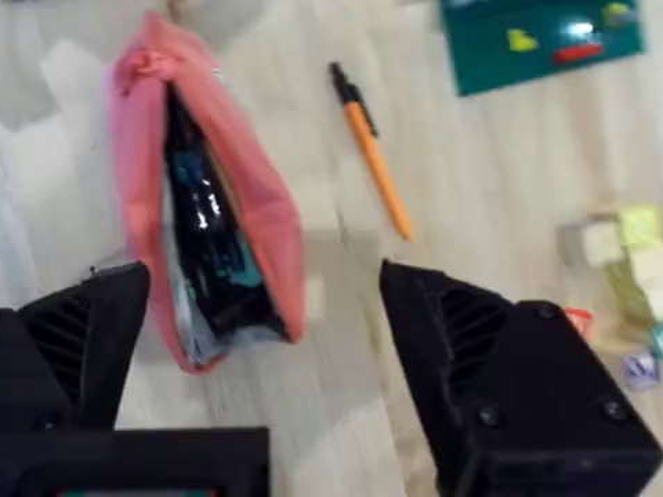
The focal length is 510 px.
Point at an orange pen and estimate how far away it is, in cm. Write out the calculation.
Location: (373, 153)
Endpoints: (335, 62), (409, 239)
Span in pixels = √((409 - 335)² + (239 - 62)²) = 192 px
Actual span ≈ 14.5 cm
Distance from the camera = focal length × actual span / span in pixels = 510 × 14.5 / 192 = 38.5 cm
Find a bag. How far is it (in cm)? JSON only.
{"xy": [216, 235], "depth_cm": 34.6}
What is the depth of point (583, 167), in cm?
40.9
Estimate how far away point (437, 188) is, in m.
0.397
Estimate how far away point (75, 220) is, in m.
0.369
